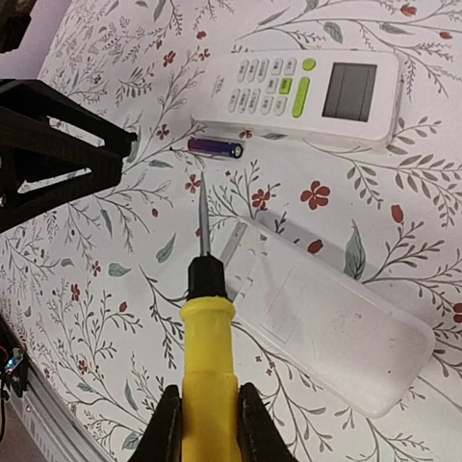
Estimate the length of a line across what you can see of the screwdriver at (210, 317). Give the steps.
True size ~ 1.6 cm
Endpoints: (182, 318), (232, 317)
Size in the image = sqrt((232 - 182)**2 + (318 - 317)**2) = 50 px
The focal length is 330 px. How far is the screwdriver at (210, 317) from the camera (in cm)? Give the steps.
Distance from the camera = focal length * true size / size in the image = 330 * 1.6 / 50 = 10.6 cm
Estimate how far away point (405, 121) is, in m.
0.150
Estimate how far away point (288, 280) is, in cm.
16.4
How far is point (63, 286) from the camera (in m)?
0.334
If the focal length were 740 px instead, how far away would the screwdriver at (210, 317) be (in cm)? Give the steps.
Distance from the camera = focal length * true size / size in the image = 740 * 1.6 / 50 = 23.7 cm
